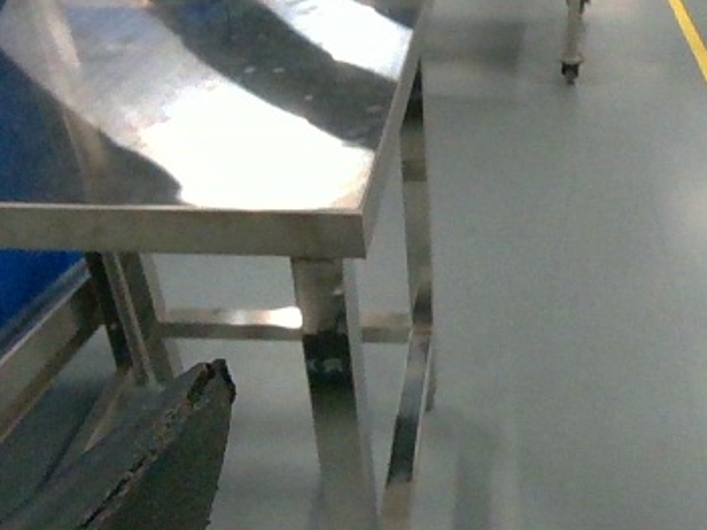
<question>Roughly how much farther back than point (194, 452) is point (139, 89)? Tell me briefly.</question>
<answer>Something like 66.9 cm.</answer>
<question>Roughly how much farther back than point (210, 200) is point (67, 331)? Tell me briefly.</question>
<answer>Something like 82.3 cm.</answer>
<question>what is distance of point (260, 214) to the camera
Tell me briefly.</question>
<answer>56.1 cm or so.</answer>
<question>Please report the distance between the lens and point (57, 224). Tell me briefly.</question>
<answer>Depth: 59.0 cm.</answer>
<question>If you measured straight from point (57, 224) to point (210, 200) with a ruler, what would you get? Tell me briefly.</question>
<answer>It's about 10.6 cm.</answer>
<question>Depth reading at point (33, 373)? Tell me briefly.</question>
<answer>131.8 cm, roughly.</answer>
